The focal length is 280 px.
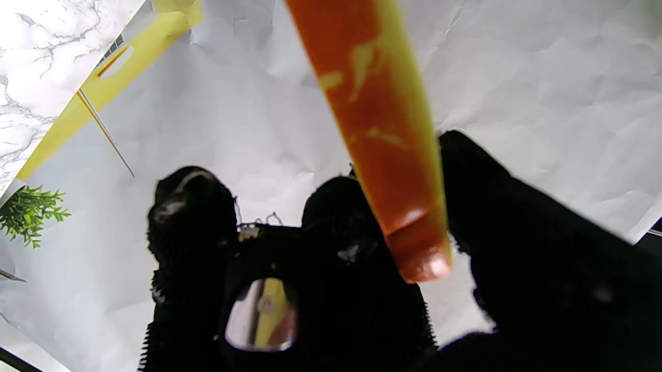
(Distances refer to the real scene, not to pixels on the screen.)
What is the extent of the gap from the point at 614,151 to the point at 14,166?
41.40 inches

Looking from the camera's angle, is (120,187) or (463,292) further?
(463,292)

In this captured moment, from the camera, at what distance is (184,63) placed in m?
0.616

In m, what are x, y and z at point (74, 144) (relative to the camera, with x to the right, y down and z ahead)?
(-0.491, -0.087, 0.549)

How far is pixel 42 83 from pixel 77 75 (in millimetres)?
42

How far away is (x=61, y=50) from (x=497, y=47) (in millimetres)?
727

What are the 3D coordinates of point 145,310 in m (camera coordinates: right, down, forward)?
(-0.381, 0.259, 0.599)

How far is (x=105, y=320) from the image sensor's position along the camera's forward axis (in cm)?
58.1

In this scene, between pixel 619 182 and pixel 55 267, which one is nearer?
pixel 55 267

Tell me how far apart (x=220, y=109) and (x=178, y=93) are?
0.089 metres

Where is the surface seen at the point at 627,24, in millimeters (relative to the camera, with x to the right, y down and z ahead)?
(626, -341, 567)

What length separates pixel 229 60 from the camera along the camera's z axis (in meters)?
0.664

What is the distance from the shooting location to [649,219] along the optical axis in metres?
0.597

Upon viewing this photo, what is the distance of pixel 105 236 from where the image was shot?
580mm

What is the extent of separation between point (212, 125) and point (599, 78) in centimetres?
82.6

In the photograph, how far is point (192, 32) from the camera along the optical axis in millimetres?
622

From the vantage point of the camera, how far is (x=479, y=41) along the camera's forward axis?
1.939ft

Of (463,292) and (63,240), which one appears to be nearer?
(63,240)

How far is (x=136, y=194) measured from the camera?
59.3 centimetres

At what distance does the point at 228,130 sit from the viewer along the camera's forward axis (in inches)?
25.50

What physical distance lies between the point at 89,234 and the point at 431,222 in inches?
28.25
